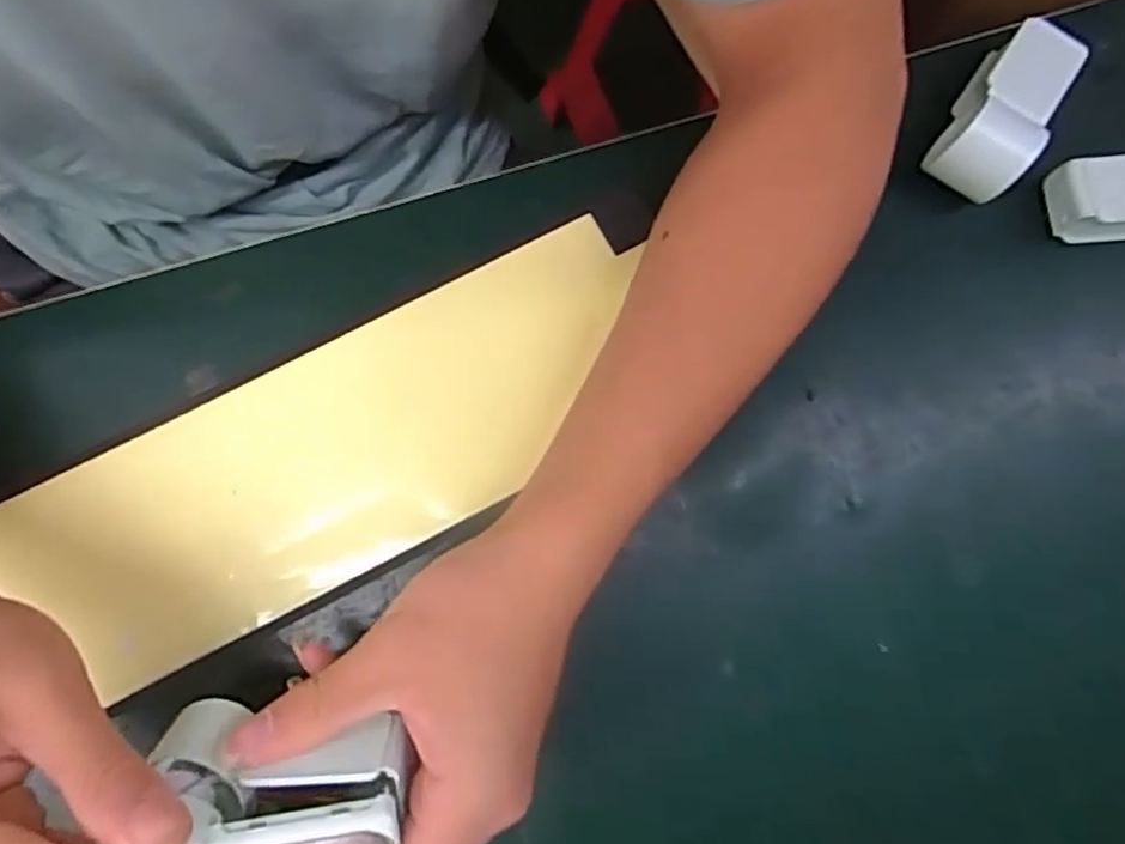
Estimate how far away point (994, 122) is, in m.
0.341
